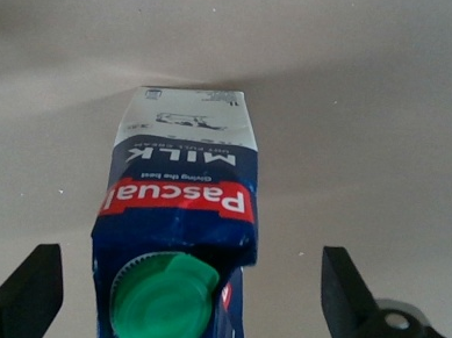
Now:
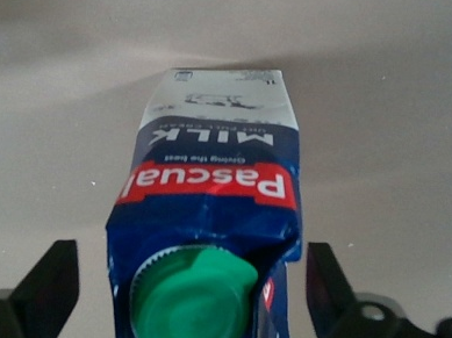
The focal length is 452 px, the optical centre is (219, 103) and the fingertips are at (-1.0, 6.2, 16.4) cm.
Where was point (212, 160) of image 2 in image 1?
[182, 178]
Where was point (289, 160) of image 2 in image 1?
[249, 179]
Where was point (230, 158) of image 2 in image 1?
[198, 176]
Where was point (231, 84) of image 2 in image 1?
[198, 104]
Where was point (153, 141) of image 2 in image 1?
[130, 158]
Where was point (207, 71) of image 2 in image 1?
[175, 90]
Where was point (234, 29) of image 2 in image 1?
[202, 51]
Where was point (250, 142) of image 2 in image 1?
[215, 162]
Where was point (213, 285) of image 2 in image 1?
[182, 286]
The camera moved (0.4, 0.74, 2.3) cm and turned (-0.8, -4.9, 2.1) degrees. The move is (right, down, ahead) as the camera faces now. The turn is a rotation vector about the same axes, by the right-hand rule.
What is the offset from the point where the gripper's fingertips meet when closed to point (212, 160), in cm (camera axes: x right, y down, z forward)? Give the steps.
Match in image 1: (182, 178)
Lens distortion: small
Corrected for the turn = (182, 178) rotated by (0.8, 4.9, -2.1) degrees = (223, 172)
Shift in y = 172 - 160 = 12 px
Pixels from centre = 172 - 103 = 69 px
Depth = (focal length · move down - pixels from centre · move ahead) / shift = (452 · 0.74 - 69 · 2.3) / 12 = (334.48 - 158.7) / 12 = 175.78 / 12 = 14.6 cm
Right of the camera = (x - centre x) · depth / focal length = (212 - 219) · 14.6 / 452 = -0.2 cm
Down from the camera = (y - centre y) · depth / focal length = (160 - 103) · 14.6 / 452 = 1.8 cm
Offset = (right, down, depth) - fingertips = (-0.2, 1.8, 14.6) - (-1.0, 6.2, 16.4) = (0.8, -4.4, -1.8) cm
Between the fingers? no
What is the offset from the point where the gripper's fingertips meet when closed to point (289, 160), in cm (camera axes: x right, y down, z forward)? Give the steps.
Match in image 1: (249, 179)
Lens distortion: small
Corrected for the turn = (249, 179) rotated by (0.8, 4.9, -2.1) degrees = (291, 171)
Shift in y = 171 - 160 = 11 px
Pixels from centre = 171 - 103 = 68 px
Depth = (focal length · move down - pixels from centre · move ahead) / shift = (452 · 0.74 - 68 · 2.3) / 11 = (334.48 - 156.4) / 11 = 178.08 / 11 = 16.2 cm
Right of the camera = (x - centre x) · depth / focal length = (289 - 219) · 16.2 / 452 = 2.5 cm
Down from the camera = (y - centre y) · depth / focal length = (160 - 103) · 16.2 / 452 = 2.0 cm
Offset = (right, down, depth) - fingertips = (2.5, 2.0, 16.2) - (-1.0, 6.2, 16.4) = (3.5, -4.2, -0.2) cm
Between the fingers? no
